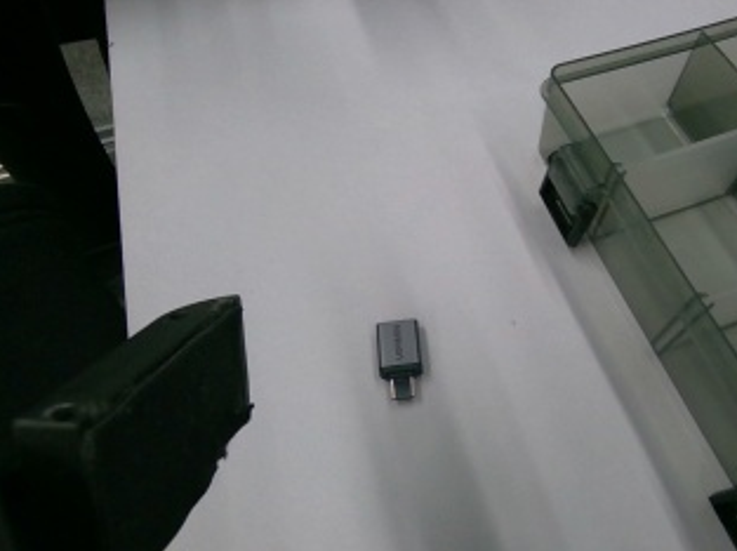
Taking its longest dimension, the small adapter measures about 2.6 centimeters.
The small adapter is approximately 1.4 centimeters in width.
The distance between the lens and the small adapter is 17.4 centimeters.
